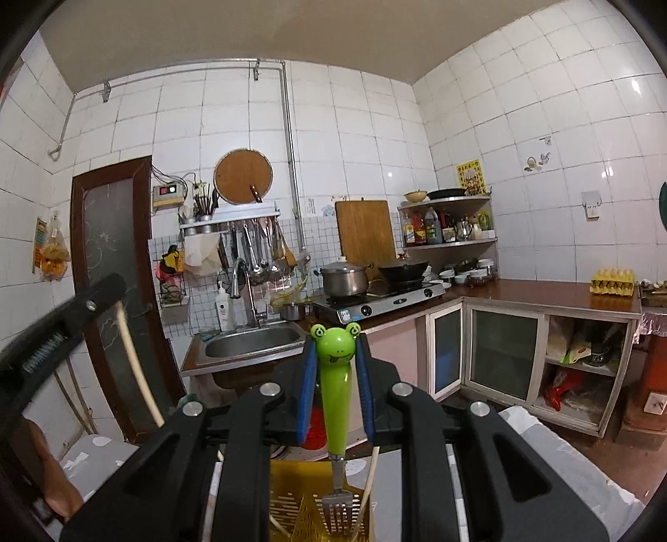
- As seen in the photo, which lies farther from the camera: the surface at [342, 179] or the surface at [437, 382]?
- the surface at [342, 179]
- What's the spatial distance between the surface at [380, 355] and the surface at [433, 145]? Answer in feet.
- approximately 6.2 feet
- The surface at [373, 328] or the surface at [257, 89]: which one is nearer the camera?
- the surface at [373, 328]
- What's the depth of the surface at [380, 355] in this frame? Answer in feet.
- approximately 4.1 feet
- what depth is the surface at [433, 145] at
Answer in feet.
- approximately 6.6 feet
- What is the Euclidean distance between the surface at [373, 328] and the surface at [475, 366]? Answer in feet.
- approximately 2.7 feet
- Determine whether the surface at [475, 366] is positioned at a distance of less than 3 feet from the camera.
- no
